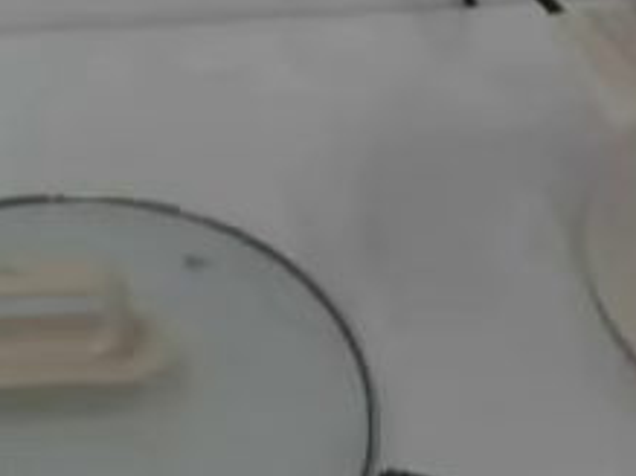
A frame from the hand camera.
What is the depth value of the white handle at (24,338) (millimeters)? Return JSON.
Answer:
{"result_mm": 361}
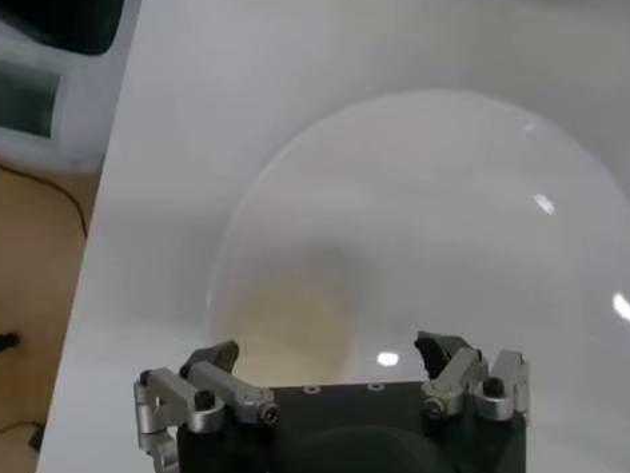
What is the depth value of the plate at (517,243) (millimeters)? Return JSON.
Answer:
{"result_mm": 321}
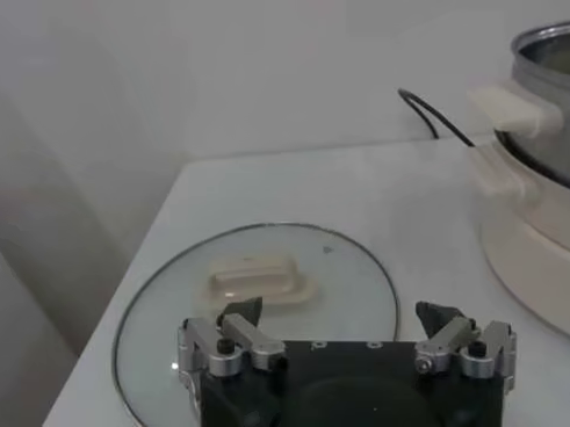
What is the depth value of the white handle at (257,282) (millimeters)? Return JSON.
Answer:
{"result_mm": 375}
